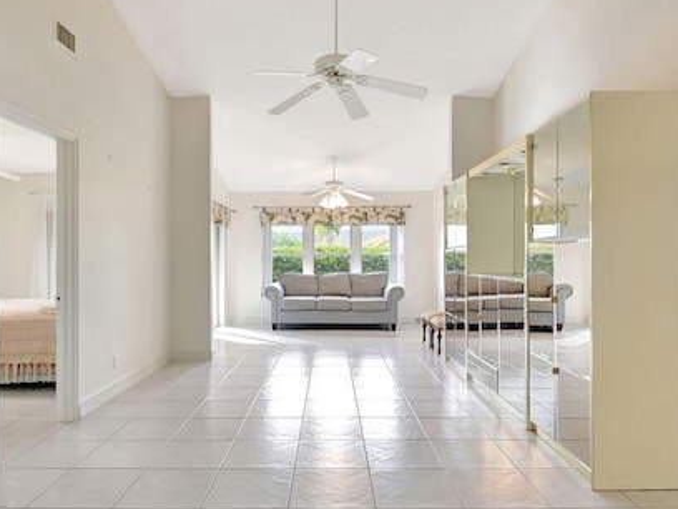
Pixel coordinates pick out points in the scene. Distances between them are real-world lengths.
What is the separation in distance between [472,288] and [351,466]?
236cm

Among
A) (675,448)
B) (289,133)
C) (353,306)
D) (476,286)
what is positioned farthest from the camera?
(353,306)

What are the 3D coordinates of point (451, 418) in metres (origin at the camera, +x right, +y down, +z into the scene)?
(0.77, 1.12, 3.78)

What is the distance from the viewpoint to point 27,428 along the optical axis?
3624 millimetres

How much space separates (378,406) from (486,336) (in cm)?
109

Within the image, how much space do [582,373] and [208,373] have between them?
3.56 meters

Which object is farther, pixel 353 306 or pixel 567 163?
pixel 353 306

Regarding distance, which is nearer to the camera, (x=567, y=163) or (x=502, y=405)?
(x=567, y=163)

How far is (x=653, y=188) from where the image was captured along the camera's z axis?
2626mm

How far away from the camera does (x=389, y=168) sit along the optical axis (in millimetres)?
8631

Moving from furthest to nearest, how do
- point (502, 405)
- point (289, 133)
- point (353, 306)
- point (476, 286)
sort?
point (353, 306)
point (289, 133)
point (476, 286)
point (502, 405)

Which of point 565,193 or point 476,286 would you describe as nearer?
point 565,193

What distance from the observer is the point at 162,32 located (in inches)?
186

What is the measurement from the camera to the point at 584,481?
269cm

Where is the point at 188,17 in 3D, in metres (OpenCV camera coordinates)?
(-1.22, -1.93, 4.50)

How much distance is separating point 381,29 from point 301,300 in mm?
4884

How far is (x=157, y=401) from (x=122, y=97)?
2.49 metres

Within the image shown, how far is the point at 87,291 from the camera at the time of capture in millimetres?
3921

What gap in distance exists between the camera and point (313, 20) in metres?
4.53

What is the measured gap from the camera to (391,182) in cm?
936

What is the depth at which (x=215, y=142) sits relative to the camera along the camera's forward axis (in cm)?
733

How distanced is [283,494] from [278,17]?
360 cm

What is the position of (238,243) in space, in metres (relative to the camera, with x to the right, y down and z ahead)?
(-1.78, -0.19, 9.78)
